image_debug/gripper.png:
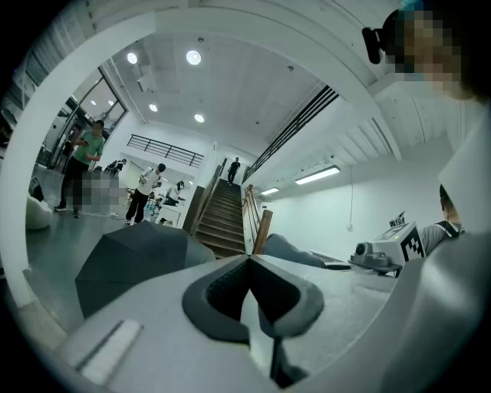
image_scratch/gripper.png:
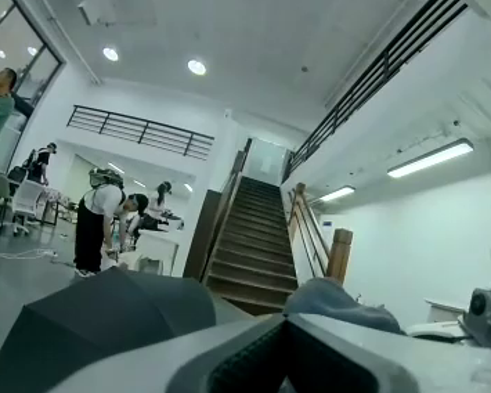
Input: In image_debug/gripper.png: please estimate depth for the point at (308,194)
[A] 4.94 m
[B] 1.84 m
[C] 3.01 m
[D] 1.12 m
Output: [C] 3.01 m
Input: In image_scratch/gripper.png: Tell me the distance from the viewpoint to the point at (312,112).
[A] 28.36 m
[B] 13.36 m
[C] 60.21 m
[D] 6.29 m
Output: [D] 6.29 m
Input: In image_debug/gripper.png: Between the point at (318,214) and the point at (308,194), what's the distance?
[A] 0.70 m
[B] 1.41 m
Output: [A] 0.70 m
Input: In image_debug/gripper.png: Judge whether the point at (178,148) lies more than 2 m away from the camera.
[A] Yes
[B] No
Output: [A] Yes
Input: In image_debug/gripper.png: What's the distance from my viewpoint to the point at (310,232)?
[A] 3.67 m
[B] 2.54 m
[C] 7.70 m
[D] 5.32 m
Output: [B] 2.54 m
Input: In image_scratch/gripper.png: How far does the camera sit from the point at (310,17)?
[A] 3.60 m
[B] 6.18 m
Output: [A] 3.60 m
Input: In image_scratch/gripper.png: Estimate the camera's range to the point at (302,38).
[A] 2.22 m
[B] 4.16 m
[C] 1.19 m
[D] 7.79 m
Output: [B] 4.16 m
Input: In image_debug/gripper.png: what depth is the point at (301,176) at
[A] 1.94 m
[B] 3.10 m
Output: [B] 3.10 m
